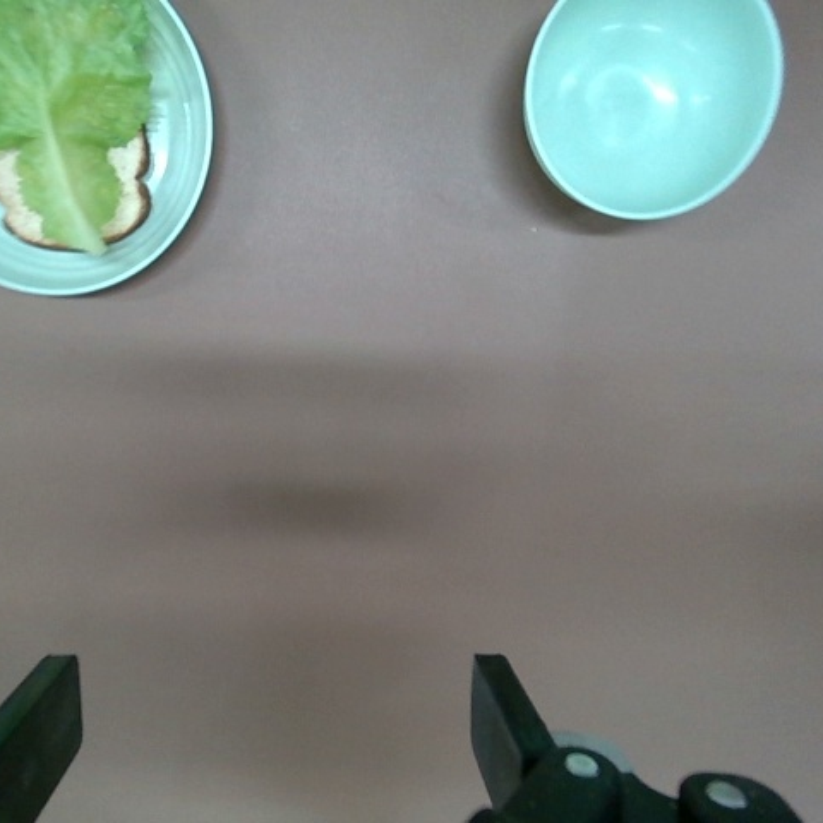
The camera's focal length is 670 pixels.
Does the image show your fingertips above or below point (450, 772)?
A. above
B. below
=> A
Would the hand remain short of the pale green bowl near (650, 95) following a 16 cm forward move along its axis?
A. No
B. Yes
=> B
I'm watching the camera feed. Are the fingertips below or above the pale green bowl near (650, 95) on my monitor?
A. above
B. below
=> B
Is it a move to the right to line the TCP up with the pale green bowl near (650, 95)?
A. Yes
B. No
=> A
